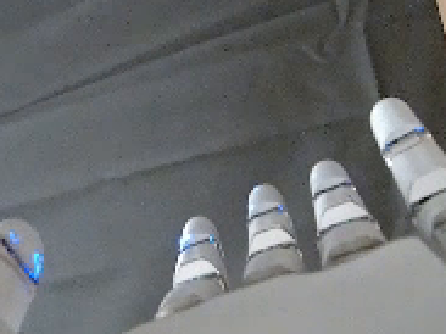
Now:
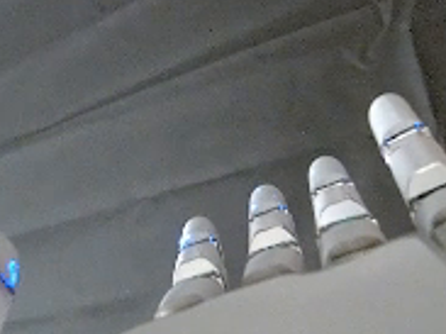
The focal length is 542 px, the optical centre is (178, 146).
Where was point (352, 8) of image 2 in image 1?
[311, 4]
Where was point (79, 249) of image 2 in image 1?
[49, 226]
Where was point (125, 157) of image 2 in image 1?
[95, 139]
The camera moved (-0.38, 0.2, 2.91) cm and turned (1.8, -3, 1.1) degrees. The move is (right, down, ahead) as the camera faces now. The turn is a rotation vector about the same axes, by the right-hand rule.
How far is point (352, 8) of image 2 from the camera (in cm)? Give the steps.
Same point in image 1: (311, 4)
Lens distortion: small, but non-square pixels can throw off triangulation
Depth: about 50.2 cm
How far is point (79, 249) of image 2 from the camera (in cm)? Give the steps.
Same point in image 1: (49, 226)
Lens distortion: small, but non-square pixels can throw off triangulation
Depth: about 56.4 cm
